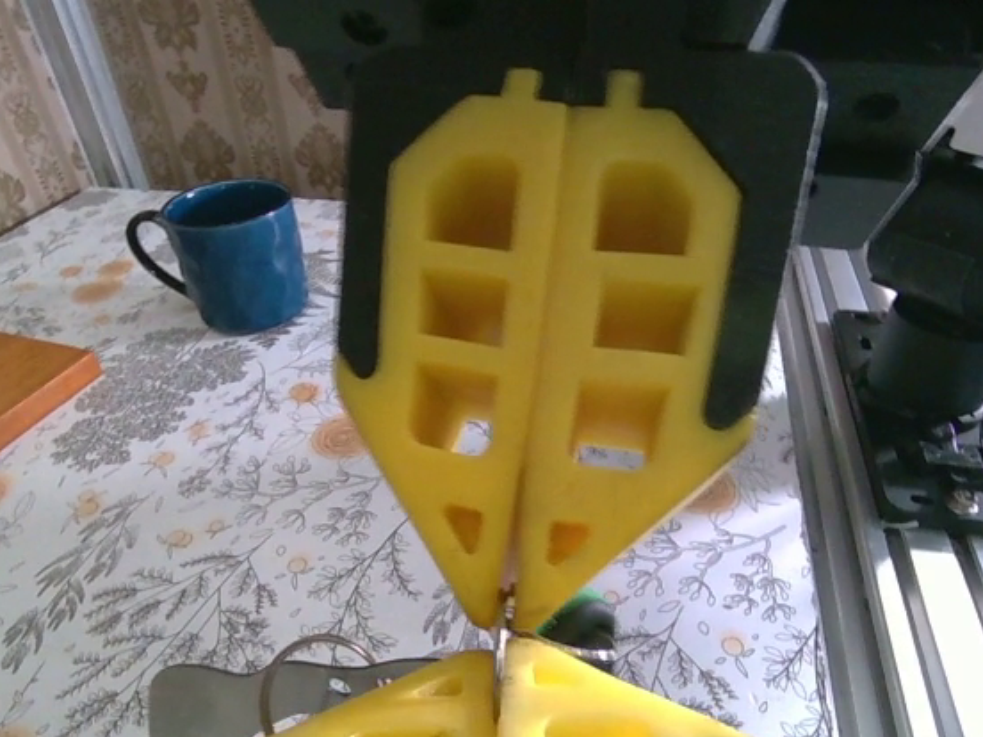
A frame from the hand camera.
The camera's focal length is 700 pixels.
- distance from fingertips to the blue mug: 42.0 centimetres.
